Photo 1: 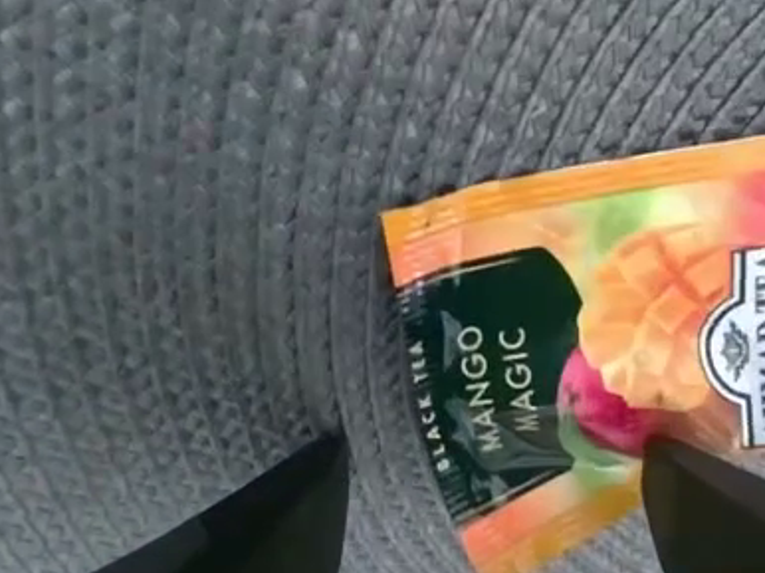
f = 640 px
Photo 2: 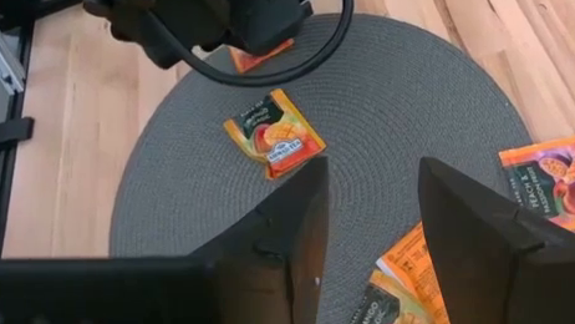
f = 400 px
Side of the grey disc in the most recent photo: right.
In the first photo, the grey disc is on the left.
